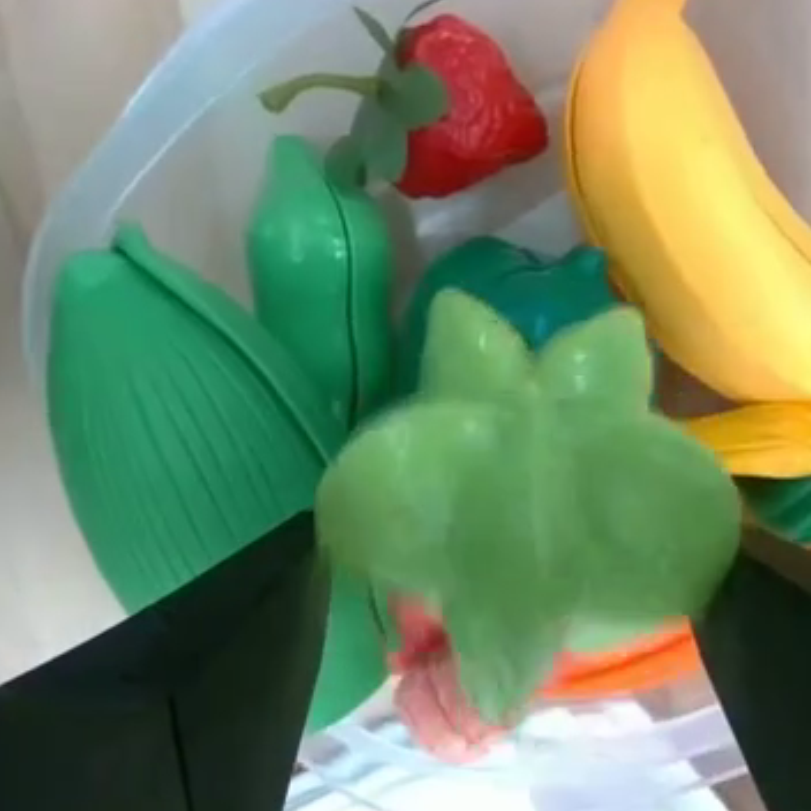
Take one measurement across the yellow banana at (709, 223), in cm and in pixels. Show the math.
Actual size ≈ 3.2 cm
Opposite edges: (616, 284), (772, 183)
Size in the image = sqrt((772 - 616)^2 + (284 - 183)^2) = 186 px
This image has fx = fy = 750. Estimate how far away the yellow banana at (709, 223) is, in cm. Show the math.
Depth = focal length * actual size / size in the image = 750 * 3.2 / 186 = 12.9 cm
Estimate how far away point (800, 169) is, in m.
0.161
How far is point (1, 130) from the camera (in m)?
0.180
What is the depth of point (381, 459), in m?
0.087
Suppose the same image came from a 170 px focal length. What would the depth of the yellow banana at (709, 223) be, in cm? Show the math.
Depth = focal length * actual size / size in the image = 170 * 3.2 / 186 = 2.9 cm
